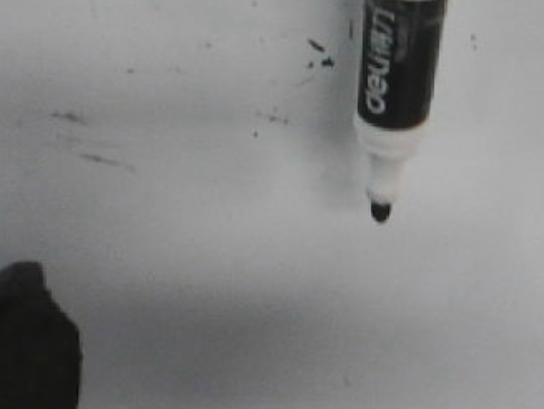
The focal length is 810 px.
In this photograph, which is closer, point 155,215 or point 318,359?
point 155,215

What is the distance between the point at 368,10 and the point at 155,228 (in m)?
0.10

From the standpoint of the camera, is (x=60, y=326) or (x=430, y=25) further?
(x=430, y=25)

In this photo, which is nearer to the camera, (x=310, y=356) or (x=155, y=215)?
(x=155, y=215)

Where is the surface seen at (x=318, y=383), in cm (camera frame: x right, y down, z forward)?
(1.5, 5.6, 26.1)

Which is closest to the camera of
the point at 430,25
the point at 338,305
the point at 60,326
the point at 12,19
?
the point at 60,326

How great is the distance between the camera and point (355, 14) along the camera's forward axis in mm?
171

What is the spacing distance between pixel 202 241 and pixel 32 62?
0.06 m

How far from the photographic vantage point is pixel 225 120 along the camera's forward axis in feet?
0.64

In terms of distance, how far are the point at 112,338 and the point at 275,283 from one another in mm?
58

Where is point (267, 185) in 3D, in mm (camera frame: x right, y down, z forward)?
(-1, -5, 207)

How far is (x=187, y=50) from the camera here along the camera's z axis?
183 millimetres

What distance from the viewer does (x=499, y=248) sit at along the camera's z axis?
210 mm

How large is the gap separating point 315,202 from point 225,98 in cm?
3.7

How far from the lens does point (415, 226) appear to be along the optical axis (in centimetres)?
20.9

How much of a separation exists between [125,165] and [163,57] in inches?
1.39

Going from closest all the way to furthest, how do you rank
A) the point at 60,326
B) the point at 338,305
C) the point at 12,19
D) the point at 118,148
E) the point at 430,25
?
the point at 60,326 → the point at 430,25 → the point at 12,19 → the point at 118,148 → the point at 338,305

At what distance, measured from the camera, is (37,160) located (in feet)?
0.69

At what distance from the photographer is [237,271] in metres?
0.23

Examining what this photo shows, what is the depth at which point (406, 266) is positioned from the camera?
0.721 feet

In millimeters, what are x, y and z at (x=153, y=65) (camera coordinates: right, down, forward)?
(-27, -31, 187)

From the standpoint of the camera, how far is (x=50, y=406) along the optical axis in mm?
100

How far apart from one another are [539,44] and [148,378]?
0.541ft
